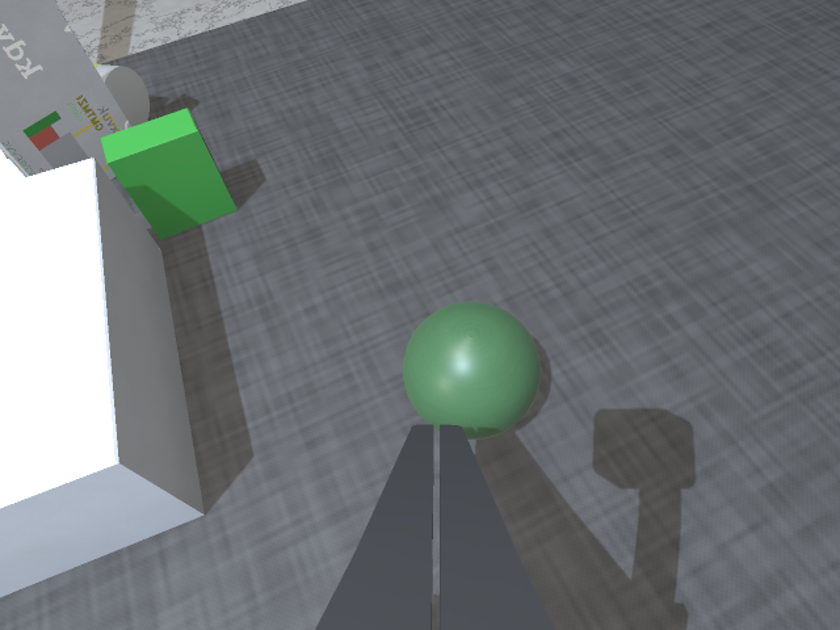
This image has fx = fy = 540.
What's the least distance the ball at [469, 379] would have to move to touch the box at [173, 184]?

16 cm

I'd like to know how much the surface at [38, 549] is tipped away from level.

90 deg

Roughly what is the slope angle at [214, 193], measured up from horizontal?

90 deg

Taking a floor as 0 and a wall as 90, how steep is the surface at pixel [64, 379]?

0 deg

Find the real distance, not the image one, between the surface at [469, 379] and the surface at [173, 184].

20 cm

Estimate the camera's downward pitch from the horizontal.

56 deg

